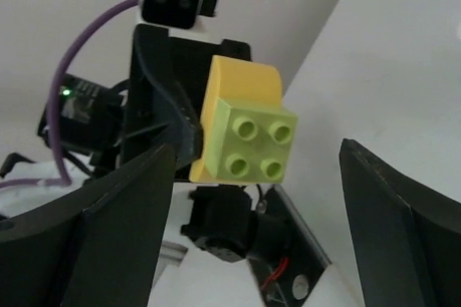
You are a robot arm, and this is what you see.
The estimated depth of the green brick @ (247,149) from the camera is 162 millimetres.
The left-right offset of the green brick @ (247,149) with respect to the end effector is 4 millimetres left.
